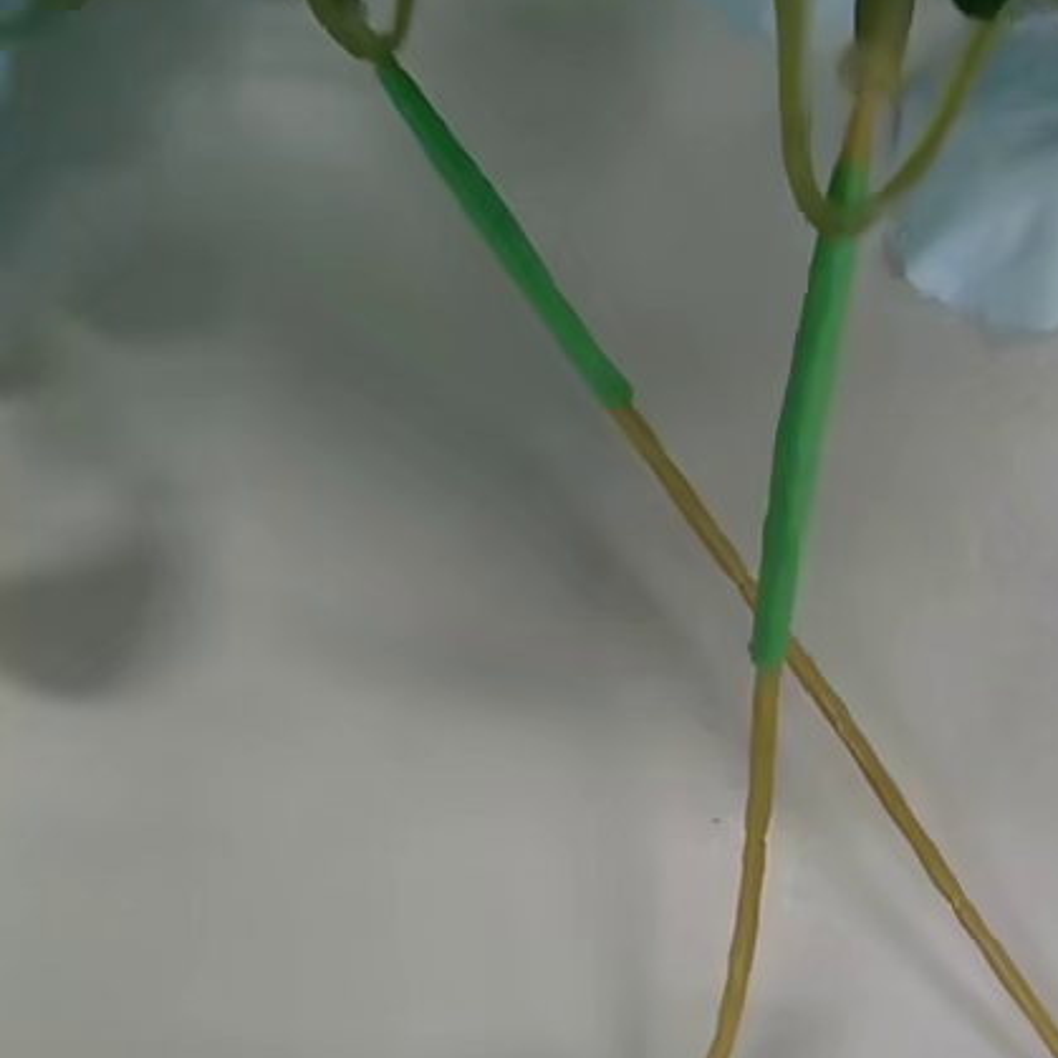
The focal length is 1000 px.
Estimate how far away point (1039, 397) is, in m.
0.126
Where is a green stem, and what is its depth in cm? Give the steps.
Location: (453, 165)
Edge pixels: (383, 61), (623, 408)
Size in the image = √((623 - 383)² + (408 - 61)²) = 422 px
Real size ≈ 5.8 cm
Depth = focal length · real size / size in the image = 1000 · 5.8 / 422 = 13.7 cm
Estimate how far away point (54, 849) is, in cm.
16.8
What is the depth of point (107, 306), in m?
0.150
